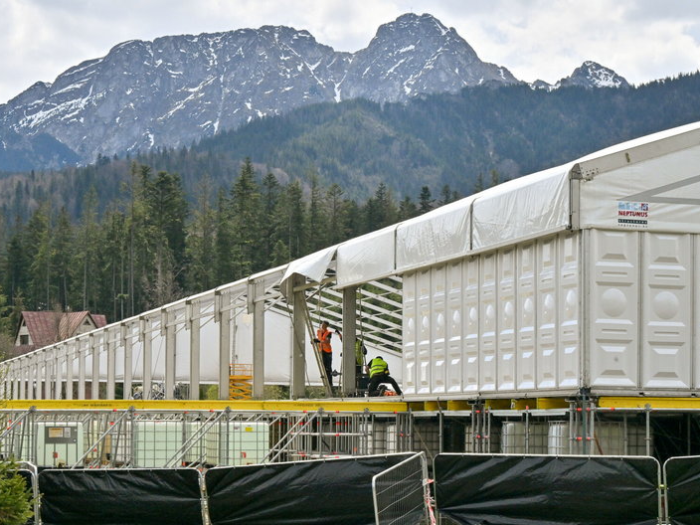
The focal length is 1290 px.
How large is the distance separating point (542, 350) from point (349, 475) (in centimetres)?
459

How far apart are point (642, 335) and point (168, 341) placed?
2297 centimetres

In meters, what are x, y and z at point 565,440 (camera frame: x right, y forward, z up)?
(3.03, 18.13, -2.51)

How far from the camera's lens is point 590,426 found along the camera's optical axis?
1752 cm

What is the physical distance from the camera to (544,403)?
18.6 metres

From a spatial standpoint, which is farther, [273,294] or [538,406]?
[273,294]

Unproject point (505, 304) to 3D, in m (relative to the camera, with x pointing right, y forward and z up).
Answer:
(2.38, 19.74, -0.65)

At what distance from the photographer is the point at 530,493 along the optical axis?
49.2 feet

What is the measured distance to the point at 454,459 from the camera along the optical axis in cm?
1542

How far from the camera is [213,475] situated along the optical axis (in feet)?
51.2

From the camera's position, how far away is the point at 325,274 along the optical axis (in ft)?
98.6

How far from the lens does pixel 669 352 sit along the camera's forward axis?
59.0 ft

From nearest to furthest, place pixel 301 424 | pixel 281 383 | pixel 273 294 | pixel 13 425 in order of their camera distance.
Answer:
pixel 13 425, pixel 301 424, pixel 273 294, pixel 281 383

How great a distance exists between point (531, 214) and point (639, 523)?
5511mm

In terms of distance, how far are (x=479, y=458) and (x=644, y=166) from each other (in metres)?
5.26

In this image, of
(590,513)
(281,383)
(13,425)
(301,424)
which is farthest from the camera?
(281,383)

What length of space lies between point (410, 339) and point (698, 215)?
6.75m

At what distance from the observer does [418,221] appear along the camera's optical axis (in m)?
23.1

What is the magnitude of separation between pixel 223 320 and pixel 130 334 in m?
11.6

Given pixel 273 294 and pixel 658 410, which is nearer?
pixel 658 410

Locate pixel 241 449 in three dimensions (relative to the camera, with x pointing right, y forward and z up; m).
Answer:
(-2.02, 23.90, -3.47)

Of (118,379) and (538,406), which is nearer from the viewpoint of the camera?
(538,406)

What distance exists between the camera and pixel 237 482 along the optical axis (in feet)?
50.9
